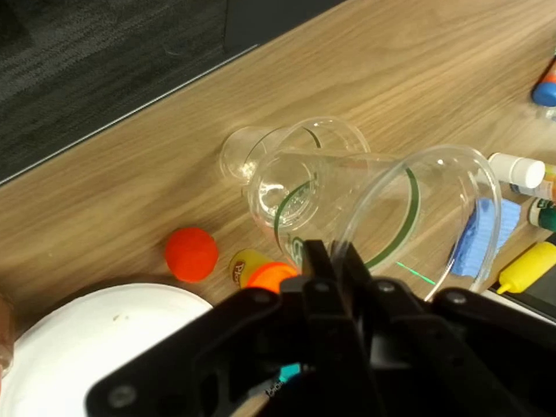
To put the yellow squeeze bottle at pixel (x=532, y=264) at the image centre by turning the camera, should the camera turn left or right? right
Panning which way, right or left, would be sensible if you want the yellow squeeze bottle at pixel (x=532, y=264) centred in the shot? right
Would the white plate at pixel (x=102, y=329) mostly fit inside a crop of the image's right half? no
